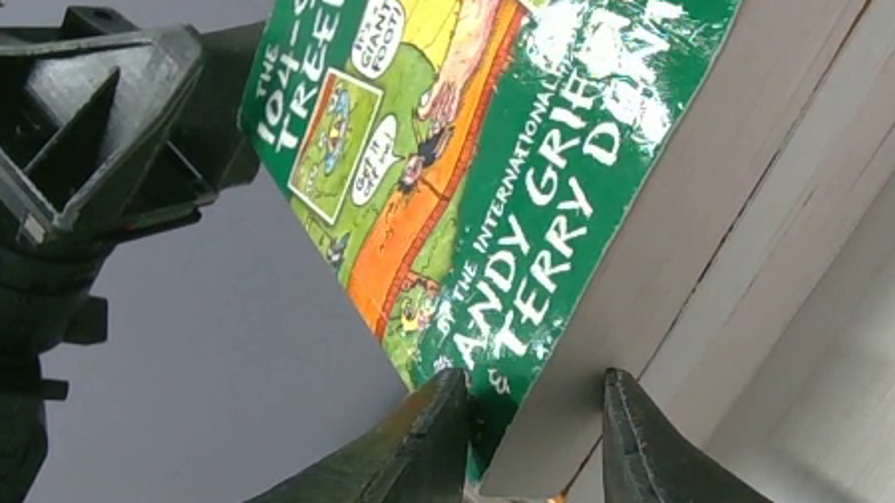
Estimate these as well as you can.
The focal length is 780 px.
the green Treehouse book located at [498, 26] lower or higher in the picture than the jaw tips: higher
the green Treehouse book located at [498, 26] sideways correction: 0.7 centimetres left
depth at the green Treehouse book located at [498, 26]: 15.4 centimetres
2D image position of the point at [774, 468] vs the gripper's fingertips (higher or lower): lower
